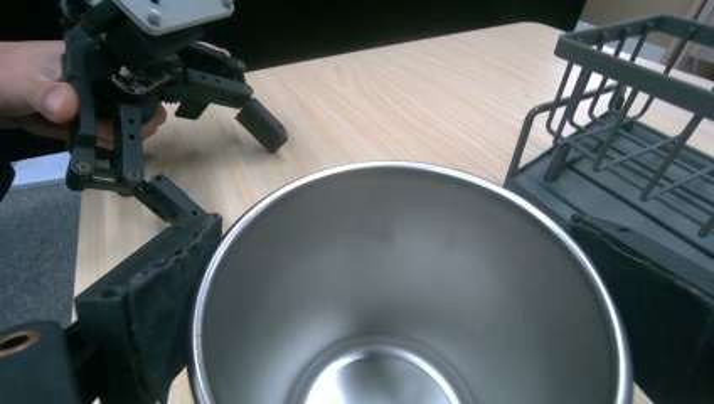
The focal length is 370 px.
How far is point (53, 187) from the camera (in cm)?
119.0
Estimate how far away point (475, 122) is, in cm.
32.7
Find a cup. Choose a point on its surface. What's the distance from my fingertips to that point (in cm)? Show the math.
Where the fingertips would meet: pixel (385, 223), depth ≈ 11.2 cm
Cup: pixel (404, 253), depth ≈ 9.7 cm
Ahead = object depth - fingertip depth = 9.7 - 11.2 = -1.5 cm
Right of the fingertips ≈ 0.4 cm
Down from the fingertips ≈ 0.7 cm
Total distance = √(ahead² + right² + down²) = √((-1.5)² + 0.4² + 0.7²) = 1.7 cm
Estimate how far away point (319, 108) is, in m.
0.34
